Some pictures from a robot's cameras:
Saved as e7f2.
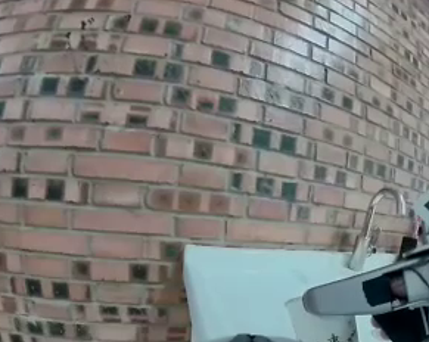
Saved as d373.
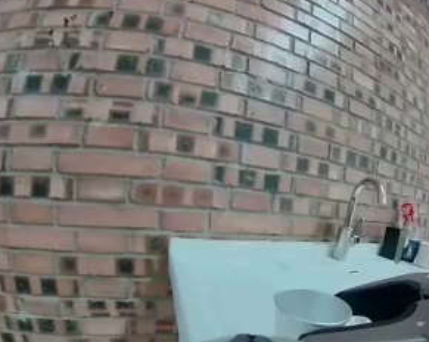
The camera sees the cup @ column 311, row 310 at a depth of 18.0 centimeters.
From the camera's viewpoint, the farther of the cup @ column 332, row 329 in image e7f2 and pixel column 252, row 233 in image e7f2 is pixel column 252, row 233 in image e7f2.
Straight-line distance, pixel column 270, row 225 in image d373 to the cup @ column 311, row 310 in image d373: 41.7 centimeters.
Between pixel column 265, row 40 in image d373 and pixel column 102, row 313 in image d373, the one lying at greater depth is pixel column 265, row 40 in image d373.
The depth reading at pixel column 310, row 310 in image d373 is 18.0 centimeters.
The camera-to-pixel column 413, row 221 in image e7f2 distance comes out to 67.4 centimeters.
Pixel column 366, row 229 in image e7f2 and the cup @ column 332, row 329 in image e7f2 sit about 53.0 centimeters from each other.
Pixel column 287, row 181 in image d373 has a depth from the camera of 61.1 centimeters.
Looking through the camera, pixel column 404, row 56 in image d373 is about 79.2 centimeters away.
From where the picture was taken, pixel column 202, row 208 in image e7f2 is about 53.0 centimeters away.
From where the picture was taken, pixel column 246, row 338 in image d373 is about 8.3 centimeters away.
